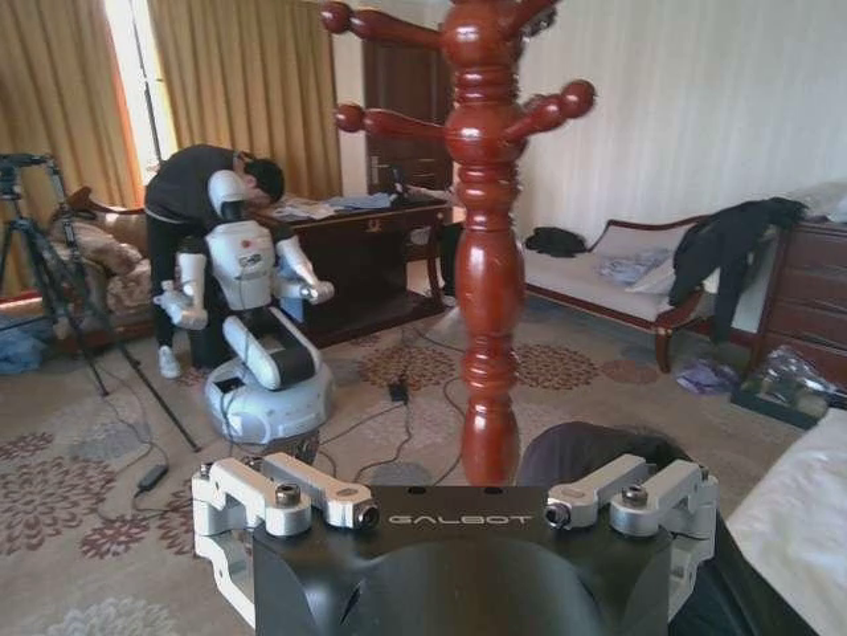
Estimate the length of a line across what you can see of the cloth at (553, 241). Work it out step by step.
Real size ≈ 40.2 cm
Endpoints: (532, 235), (585, 250)
Size in the image = √((585 - 532)² + (250 - 235)²) = 55 px
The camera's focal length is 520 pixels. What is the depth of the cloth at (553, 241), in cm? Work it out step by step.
Distance from the camera = focal length × real size / size in the image = 520 × 40.2 / 55 = 380.1 cm
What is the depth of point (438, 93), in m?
4.621
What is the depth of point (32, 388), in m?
2.670
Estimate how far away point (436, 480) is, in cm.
201.5
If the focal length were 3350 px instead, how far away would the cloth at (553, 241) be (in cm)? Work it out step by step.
Distance from the camera = focal length × real size / size in the image = 3350 × 40.2 / 55 = 2448.5 cm
